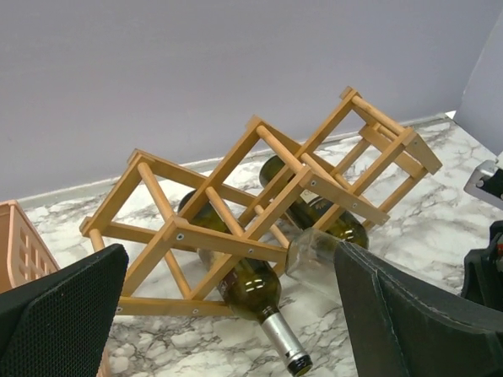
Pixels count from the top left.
what side of the wooden wine rack @ column 315, row 175 is the gripper on, horizontally speaking, in this image?
(1) right
(2) left

(2) left

Quick check: is the hand left or right of the wine bottle @ column 251, row 288 in the frame?
(1) left
(2) right

(1) left

Would the fingertips stop short of the wooden wine rack @ column 315, row 175 with the gripper advancing 8 cm?
(1) No
(2) Yes

(2) Yes

